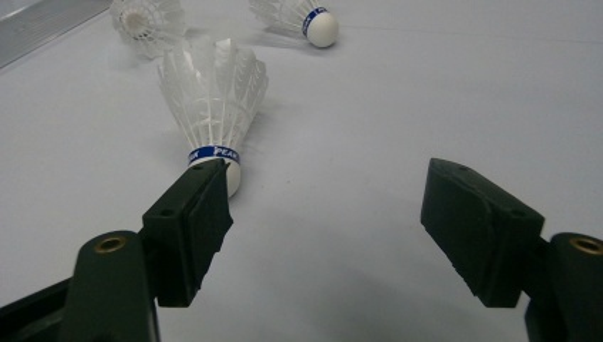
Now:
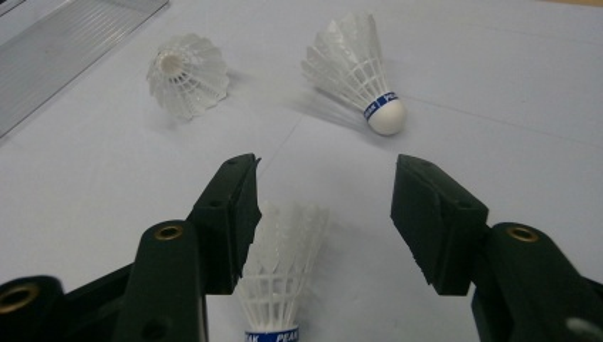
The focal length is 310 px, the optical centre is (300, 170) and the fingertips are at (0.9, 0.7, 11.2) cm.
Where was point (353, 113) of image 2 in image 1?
[296, 40]
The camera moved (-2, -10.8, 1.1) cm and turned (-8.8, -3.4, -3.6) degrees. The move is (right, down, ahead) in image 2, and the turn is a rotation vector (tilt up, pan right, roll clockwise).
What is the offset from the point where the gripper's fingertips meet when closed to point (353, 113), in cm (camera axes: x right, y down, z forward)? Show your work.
Match in image 1: (296, 40)
Lens distortion: small
Without the rotation = (296, 40) rotated by (8.8, 3.4, 3.6) degrees = (325, -20)
Parallax in y = -20 - 113 = -133 px
Pixels from centre = -20 - 170 = -190 px
Depth = (focal length × move down - pixels from centre × move ahead) / parallax = (310 × (-10.8) - (-190) × 1.1) / (-133) = (-3348 - (-209)) / (-133) = -3139 / (-133) = 23.6 cm
Right of the camera = (x - centre x) × depth / focal length = (353 - 300) × 23.6 / 310 = 4.0 cm
Down from the camera = (y - centre y) × depth / focal length = (113 - 170) × 23.6 / 310 = -4.3 cm
Offset = (right, down, depth) - fingertips = (4.0, -4.3, 23.6) - (0.9, 0.7, 11.2) = (3.1, -5.0, 12.4) cm
Between the fingers? no
